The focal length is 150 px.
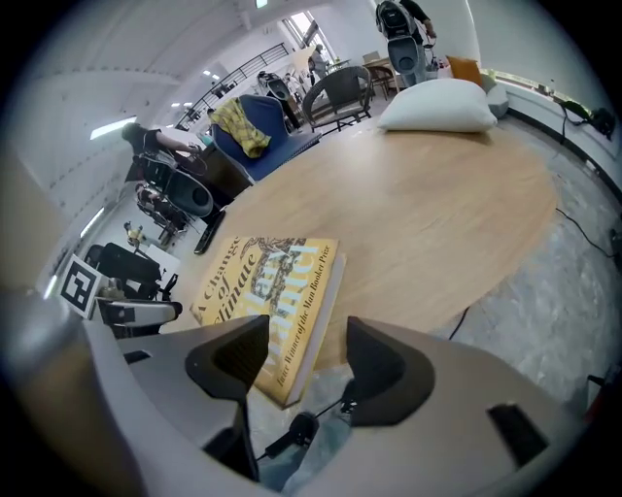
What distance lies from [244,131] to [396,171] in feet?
2.770

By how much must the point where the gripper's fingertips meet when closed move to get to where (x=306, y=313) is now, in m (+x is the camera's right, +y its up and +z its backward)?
(0.002, -0.004, -0.013)

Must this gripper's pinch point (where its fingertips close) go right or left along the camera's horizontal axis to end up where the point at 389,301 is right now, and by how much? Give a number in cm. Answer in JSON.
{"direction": "right", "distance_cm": 7.7}

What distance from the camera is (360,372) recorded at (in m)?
0.069

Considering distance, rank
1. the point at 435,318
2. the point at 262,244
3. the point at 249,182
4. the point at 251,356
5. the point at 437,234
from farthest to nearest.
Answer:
the point at 249,182 > the point at 262,244 > the point at 437,234 > the point at 435,318 > the point at 251,356

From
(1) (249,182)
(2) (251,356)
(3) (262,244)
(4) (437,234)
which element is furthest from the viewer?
(1) (249,182)

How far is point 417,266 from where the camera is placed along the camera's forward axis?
0.400ft

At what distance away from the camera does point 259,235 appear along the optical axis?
0.883 ft

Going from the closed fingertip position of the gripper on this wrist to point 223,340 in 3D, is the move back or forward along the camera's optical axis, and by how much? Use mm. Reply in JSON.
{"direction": "back", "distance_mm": 54}

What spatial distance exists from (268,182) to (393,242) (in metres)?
0.381

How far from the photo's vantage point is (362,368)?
0.068 m

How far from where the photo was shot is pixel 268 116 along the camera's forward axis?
682 millimetres

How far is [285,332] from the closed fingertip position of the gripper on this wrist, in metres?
0.029

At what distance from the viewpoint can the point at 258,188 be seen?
16.36 inches

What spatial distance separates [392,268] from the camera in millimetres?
133

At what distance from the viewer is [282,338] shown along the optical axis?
11.5 cm

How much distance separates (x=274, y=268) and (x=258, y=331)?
88mm

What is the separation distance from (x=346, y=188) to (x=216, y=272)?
25.8 centimetres

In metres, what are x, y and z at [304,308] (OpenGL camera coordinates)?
(-0.006, -0.053, -0.122)

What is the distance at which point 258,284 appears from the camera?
0.161m

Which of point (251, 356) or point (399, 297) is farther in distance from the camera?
point (399, 297)

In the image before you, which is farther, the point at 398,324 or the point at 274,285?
the point at 274,285

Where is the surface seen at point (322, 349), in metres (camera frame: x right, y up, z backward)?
(0.010, -0.098, -0.123)

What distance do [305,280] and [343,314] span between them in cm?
5.0

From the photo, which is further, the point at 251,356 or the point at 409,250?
the point at 409,250

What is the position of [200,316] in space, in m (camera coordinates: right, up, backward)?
(-0.175, -0.110, -0.185)

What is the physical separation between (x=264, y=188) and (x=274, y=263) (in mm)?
299
